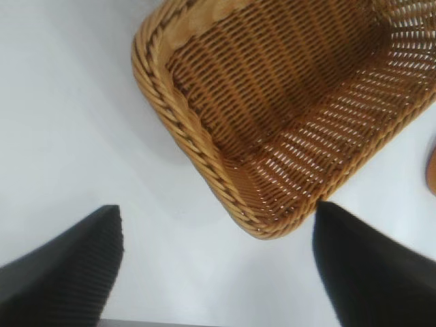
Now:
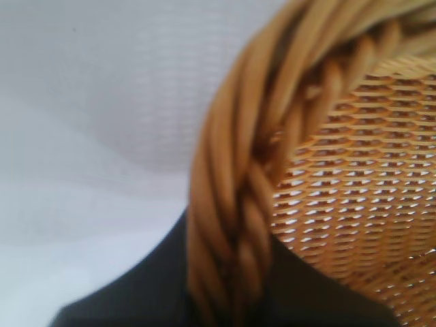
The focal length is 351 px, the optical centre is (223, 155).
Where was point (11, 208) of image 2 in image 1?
[112, 72]
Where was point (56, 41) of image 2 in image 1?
out of view
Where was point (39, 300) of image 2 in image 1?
[95, 150]
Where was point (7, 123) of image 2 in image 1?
[133, 19]
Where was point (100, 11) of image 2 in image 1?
out of view
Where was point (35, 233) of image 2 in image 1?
[116, 96]
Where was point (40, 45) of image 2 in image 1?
out of view
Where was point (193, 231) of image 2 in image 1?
on the gripper
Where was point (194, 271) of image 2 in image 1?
on the gripper
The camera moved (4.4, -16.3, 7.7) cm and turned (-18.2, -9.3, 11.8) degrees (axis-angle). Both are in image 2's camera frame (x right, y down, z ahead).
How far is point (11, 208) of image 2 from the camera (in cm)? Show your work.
Match in image 1: (112, 72)
Lens distortion: small
With the camera's turn undone = (112, 72) rotated by (18.2, 9.3, -11.8) degrees = (135, -30)
Parallax in y = -30 - 208 = -238 px
Pixels from centre = -30 - 155 = -185 px
Depth = (focal length * move down - pixels from centre * move ahead) / parallax = (351 * (-16.3) - (-185) * 7.7) / (-238) = (-5721.3 - (-1424.5)) / (-238) = -4296.8 / (-238) = 18.1 cm
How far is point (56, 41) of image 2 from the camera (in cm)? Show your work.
Match in image 1: out of view, so can't triangulate
Estimated depth ≈ 16.1 cm
